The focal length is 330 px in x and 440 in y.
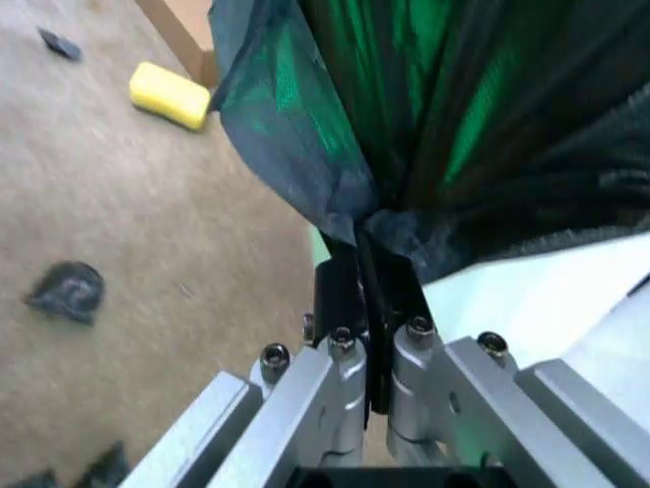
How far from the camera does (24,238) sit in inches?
14.11

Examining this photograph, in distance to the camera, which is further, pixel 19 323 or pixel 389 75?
pixel 19 323

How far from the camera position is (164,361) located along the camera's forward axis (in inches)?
13.78

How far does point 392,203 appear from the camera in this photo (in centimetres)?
13.5

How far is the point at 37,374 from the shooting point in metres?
0.300

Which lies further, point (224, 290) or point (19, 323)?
point (224, 290)

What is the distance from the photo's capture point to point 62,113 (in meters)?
0.465

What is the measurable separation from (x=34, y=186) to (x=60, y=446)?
245 millimetres

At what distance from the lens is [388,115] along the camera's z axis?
0.401ft

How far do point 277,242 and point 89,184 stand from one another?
0.831ft

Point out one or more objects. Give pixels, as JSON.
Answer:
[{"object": "cream-white plastic trash bin", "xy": [528, 306]}]

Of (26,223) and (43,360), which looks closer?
(43,360)

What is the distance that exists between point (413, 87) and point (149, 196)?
0.432 metres

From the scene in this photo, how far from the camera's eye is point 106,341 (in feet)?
1.108

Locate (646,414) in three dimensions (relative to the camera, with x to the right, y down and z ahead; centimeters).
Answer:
(41.4, 15.9, 41.4)

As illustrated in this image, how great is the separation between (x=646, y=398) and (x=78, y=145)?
30.85 inches

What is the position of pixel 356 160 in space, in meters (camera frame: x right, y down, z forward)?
(0.015, -0.026, 0.133)

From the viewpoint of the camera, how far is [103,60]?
1.809 feet
